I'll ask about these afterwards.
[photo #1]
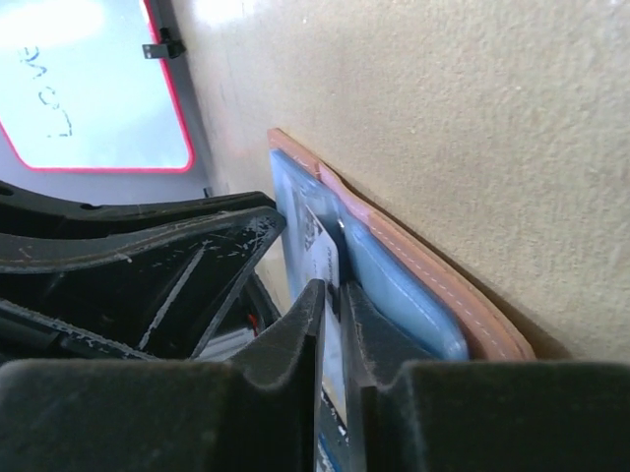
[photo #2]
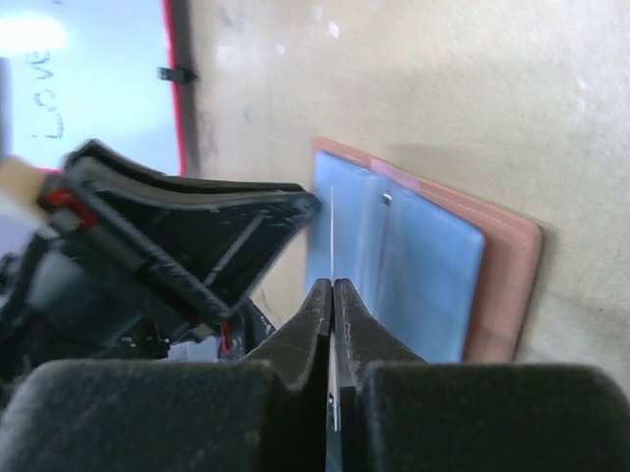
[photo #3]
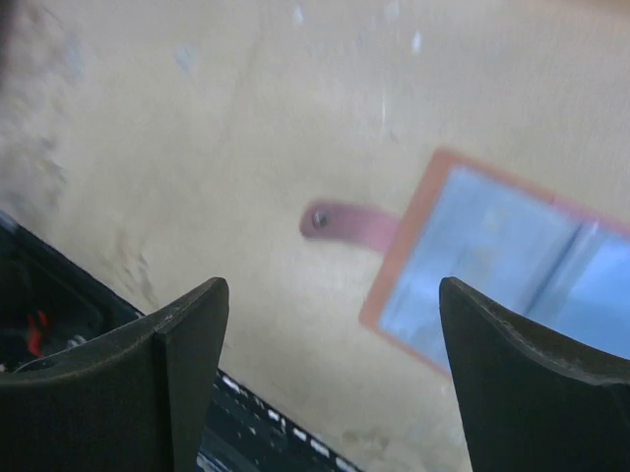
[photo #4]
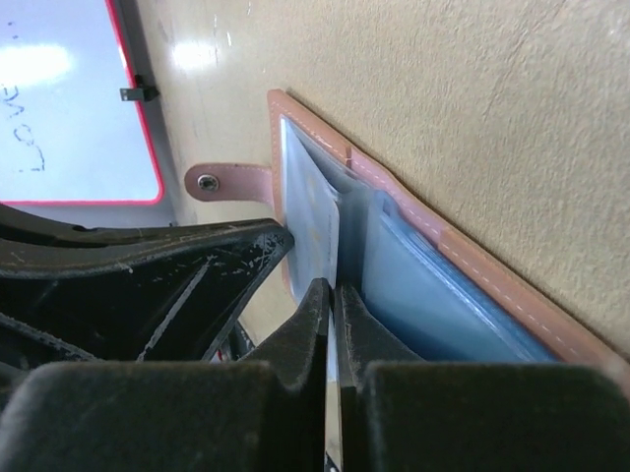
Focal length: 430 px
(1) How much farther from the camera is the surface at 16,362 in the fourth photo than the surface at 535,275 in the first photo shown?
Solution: 6.9 cm.
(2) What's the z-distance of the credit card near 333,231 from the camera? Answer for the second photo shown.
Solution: 24.4 cm.
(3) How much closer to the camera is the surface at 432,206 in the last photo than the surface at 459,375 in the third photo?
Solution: 2.1 cm.
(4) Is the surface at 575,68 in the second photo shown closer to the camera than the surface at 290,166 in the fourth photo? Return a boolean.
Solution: True
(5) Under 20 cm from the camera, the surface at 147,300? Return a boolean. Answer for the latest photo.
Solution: True
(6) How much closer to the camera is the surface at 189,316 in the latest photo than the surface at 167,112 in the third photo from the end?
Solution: 33.6 cm.
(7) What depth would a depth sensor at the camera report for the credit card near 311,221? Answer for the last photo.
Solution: 15.4 cm.
